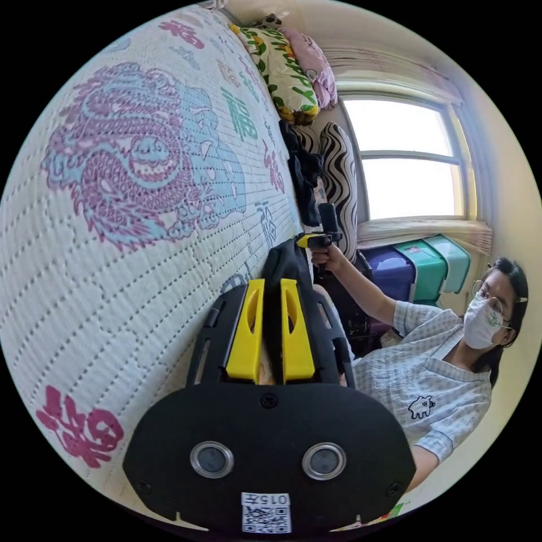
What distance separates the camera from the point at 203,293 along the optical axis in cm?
10.9

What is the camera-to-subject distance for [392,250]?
1.169m

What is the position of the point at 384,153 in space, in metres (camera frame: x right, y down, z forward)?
(1.143, -1.268, 1.089)

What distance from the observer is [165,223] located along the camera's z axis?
0.264ft

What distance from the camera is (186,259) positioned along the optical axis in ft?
0.316

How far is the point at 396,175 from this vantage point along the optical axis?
3.857ft

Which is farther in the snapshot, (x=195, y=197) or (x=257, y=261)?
(x=257, y=261)

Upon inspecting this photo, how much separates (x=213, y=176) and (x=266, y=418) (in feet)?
0.563

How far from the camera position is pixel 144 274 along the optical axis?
0.221 feet

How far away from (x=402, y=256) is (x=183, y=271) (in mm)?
1480

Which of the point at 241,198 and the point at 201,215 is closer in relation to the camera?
the point at 201,215

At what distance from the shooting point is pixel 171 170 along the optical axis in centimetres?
8.1

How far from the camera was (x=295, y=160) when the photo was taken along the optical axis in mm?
540

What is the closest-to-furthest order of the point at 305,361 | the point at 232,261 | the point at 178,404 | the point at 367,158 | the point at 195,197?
the point at 178,404
the point at 305,361
the point at 195,197
the point at 232,261
the point at 367,158

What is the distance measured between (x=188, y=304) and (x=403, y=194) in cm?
206.8

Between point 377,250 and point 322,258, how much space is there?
1.162 metres

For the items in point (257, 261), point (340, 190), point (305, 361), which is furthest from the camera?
point (340, 190)

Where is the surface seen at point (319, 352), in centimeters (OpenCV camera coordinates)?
(2.2, 3.5, 6.9)

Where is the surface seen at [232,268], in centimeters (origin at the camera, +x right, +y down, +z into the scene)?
(-3.8, -0.9, 14.8)

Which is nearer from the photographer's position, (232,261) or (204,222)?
(204,222)

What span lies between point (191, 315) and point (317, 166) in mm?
861

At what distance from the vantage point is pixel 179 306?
0.087 metres

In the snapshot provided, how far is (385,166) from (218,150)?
6.312 ft
